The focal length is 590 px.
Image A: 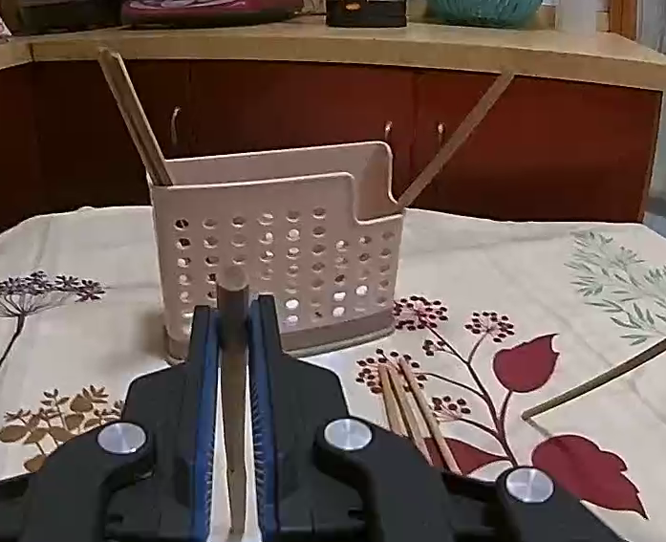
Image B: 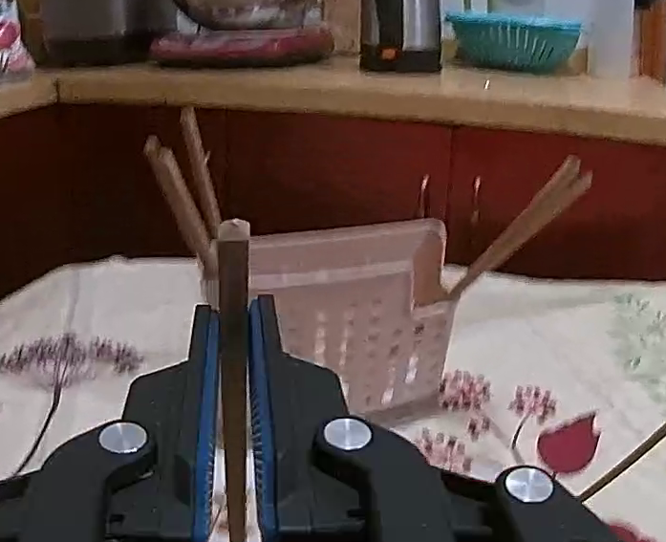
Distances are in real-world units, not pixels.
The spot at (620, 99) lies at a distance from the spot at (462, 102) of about 284 millimetres.
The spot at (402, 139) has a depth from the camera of 832 millimetres.
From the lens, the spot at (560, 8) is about 1177 millimetres away.
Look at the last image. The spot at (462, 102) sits 781 millimetres from the camera.
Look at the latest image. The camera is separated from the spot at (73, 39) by 1052 millimetres.
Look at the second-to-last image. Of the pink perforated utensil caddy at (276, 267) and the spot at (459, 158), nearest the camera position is the pink perforated utensil caddy at (276, 267).
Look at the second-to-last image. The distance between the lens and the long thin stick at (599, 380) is 427 millimetres.
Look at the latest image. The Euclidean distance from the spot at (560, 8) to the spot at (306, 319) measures 1140 millimetres.
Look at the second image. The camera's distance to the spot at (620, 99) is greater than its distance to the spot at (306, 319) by 434 millimetres.
